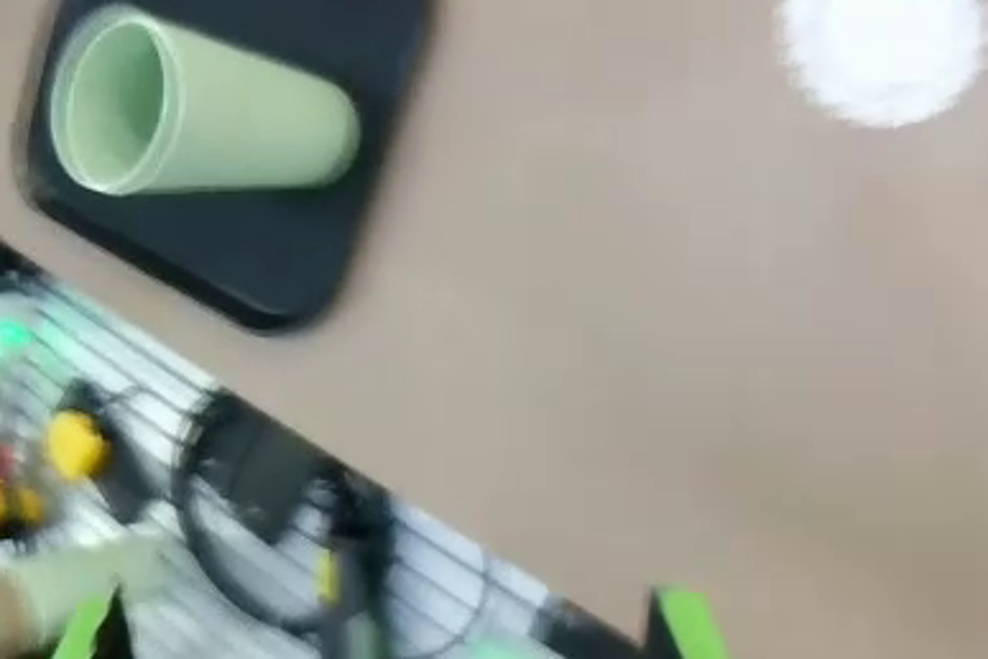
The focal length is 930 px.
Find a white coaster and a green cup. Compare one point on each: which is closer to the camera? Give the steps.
White coaster: pixel (887, 19), depth ≈ 37.0 cm
Green cup: pixel (195, 95), depth ≈ 41.0 cm
Comparison: 37.0 < 41.0
Closer: white coaster
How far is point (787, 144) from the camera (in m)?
0.405
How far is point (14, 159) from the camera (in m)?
0.729
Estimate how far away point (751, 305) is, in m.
0.423
